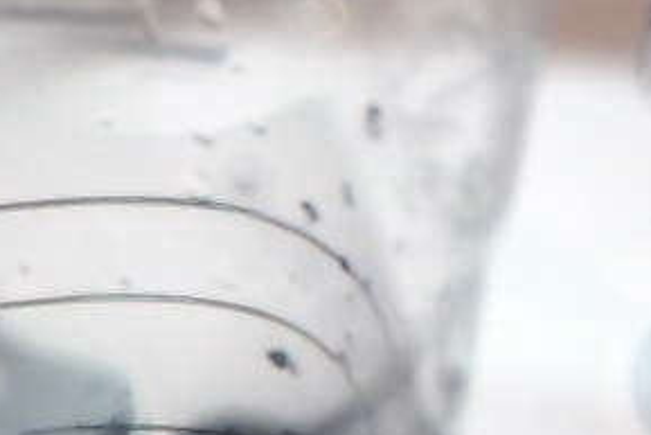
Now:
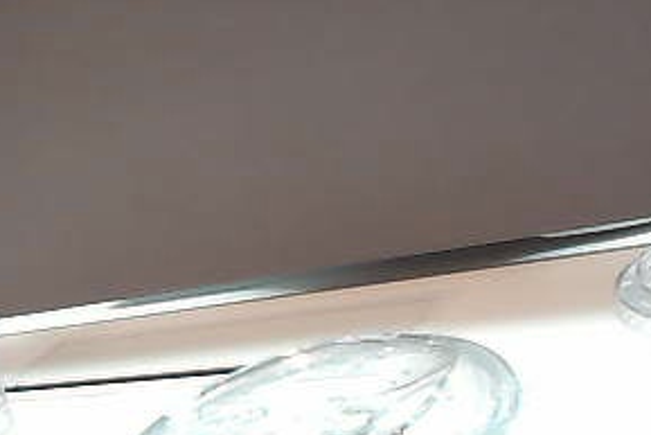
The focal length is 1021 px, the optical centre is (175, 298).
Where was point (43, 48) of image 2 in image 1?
out of view
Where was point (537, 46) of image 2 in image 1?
out of view
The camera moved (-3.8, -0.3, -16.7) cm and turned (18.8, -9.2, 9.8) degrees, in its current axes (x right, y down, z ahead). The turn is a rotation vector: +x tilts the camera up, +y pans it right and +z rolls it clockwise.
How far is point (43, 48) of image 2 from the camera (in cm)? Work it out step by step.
Same point in image 1: out of view, so can't triangulate
Depth by eye ≈ 81.9 cm
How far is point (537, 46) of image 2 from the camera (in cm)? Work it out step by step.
Same point in image 1: out of view, so can't triangulate
Depth by eye ≈ 61.8 cm
